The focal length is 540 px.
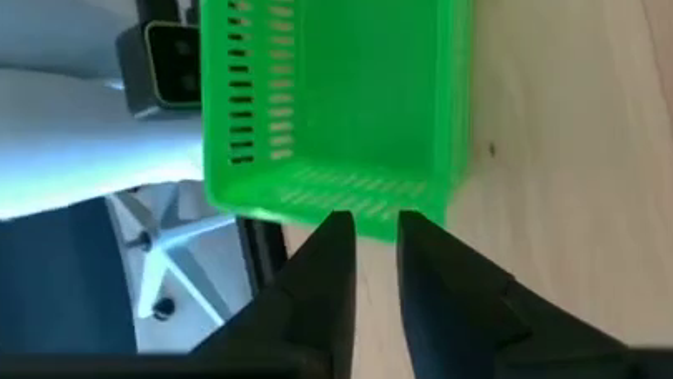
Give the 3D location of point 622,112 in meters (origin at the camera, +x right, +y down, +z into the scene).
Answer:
(0.106, -0.029, 0.198)

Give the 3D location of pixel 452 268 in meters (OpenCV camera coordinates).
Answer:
(0.017, 0.011, 0.079)

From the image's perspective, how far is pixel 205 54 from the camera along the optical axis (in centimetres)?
22.5

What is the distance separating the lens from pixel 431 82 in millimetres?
234

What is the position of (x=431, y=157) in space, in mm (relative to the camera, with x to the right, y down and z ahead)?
(42, -15, 241)

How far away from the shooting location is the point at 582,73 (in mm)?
203

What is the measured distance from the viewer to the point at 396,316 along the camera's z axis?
269 mm

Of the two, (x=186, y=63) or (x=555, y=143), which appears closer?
(x=555, y=143)

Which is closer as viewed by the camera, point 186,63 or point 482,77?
point 482,77

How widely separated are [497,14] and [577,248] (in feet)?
0.326

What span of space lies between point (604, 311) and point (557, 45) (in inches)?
4.13

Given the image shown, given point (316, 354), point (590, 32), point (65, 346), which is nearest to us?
point (316, 354)

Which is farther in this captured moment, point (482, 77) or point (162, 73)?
point (162, 73)

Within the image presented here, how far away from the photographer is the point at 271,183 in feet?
0.826

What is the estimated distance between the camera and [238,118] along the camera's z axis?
0.243 m

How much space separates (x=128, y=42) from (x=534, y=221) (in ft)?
0.681

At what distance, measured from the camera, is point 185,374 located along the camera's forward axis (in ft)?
0.114

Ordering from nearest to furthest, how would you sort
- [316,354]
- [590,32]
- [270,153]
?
[316,354] → [590,32] → [270,153]

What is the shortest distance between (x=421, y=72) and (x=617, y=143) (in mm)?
84

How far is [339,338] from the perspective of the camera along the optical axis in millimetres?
62

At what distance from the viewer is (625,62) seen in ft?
0.638

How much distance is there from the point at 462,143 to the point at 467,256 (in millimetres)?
140

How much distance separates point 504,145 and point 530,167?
0.014 meters
